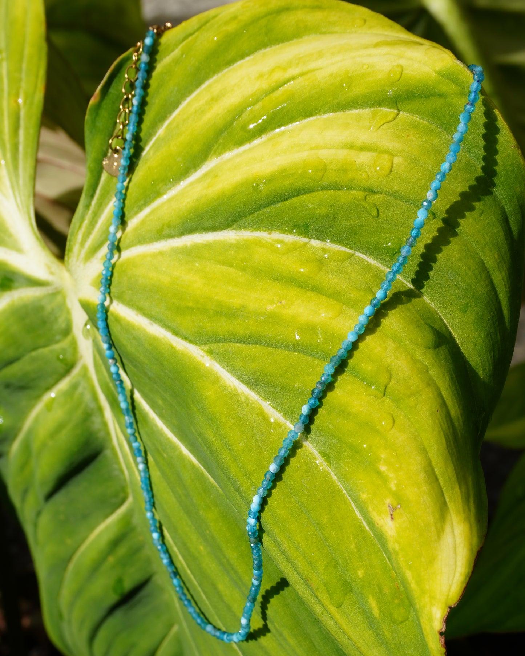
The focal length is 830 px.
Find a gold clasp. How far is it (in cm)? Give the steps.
Location: (126, 107)
Edges: (108, 172), (152, 25)
Apparent size = √((152 − 108)² + (172 − 25)²) = 153 px
Actual size ≈ 4.7 cm
Depth = focal length × actual size ÷ apparent size = 830 × 4.7 ÷ 153 = 25.5 cm
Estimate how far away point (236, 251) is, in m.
0.232
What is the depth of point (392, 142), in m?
0.215
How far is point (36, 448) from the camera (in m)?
0.298
